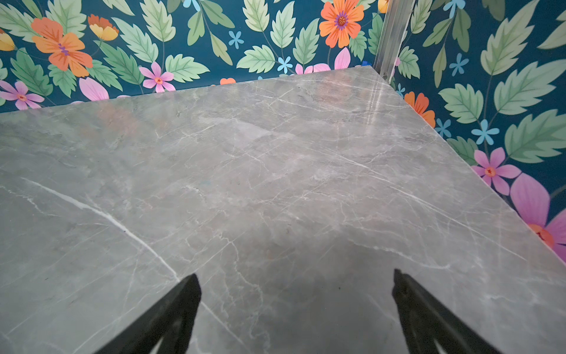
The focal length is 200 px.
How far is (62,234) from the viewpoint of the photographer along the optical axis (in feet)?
0.651

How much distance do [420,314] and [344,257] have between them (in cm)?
6.2

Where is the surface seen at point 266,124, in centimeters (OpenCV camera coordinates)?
(-4.6, -6.6, 30.2)

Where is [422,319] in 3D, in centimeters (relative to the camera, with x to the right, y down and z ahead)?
(7.8, 8.7, 12.4)

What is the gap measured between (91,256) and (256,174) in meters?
0.168

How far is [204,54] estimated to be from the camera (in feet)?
1.247

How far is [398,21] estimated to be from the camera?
1.253 ft

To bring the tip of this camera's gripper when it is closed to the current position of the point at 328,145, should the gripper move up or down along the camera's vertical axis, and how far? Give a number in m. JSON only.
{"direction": "up", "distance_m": 0.082}

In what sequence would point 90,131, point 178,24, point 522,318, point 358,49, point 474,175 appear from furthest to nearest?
point 358,49 > point 178,24 > point 90,131 > point 474,175 > point 522,318

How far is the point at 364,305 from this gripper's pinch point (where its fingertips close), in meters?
0.091

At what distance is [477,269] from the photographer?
0.165m

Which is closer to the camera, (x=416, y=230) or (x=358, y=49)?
(x=416, y=230)

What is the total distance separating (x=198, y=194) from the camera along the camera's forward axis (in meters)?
0.224

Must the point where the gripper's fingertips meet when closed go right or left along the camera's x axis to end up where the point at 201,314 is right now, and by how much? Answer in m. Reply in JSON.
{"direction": "left", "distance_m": 0.072}

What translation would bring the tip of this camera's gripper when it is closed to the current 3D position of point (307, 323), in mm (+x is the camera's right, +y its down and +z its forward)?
(9, 55, 52)

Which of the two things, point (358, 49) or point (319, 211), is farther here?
point (358, 49)

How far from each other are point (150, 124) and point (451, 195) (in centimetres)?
41.7

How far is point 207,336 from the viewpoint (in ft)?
0.472

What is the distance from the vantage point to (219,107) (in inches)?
13.23

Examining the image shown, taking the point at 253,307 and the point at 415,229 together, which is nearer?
the point at 253,307

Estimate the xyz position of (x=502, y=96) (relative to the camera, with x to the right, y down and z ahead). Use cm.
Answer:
(25.9, -8.8, 24.9)

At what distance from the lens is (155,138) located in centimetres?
28.9

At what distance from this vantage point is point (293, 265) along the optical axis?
0.172 meters

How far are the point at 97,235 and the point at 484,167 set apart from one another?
0.477 metres

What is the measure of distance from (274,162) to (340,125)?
11.6 cm

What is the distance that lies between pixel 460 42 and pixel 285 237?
14.12 inches

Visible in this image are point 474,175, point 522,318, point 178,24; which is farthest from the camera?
point 178,24
